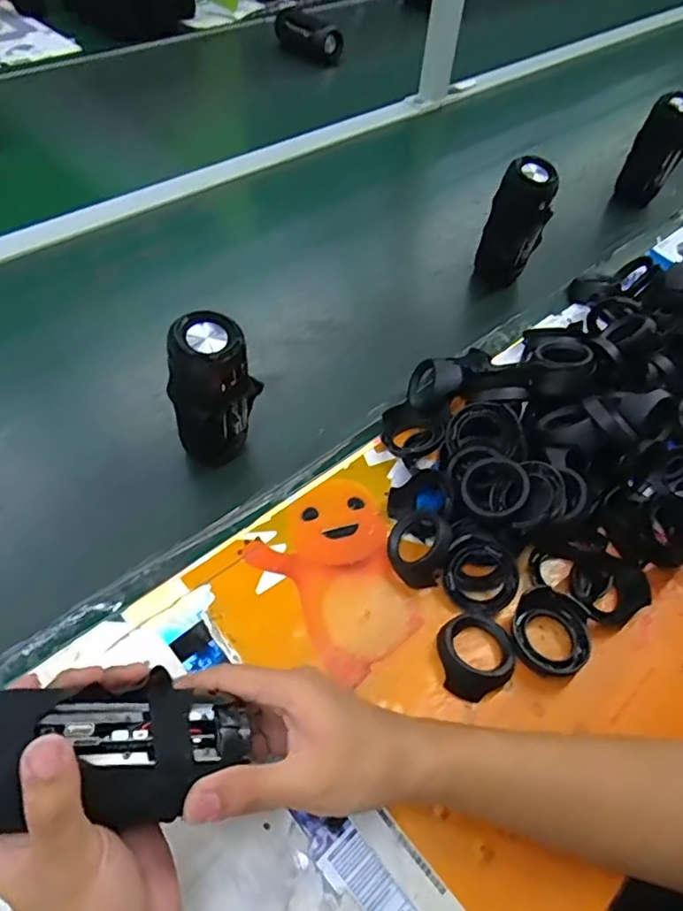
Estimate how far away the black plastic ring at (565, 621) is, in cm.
47.4
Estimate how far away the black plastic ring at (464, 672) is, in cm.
46.2
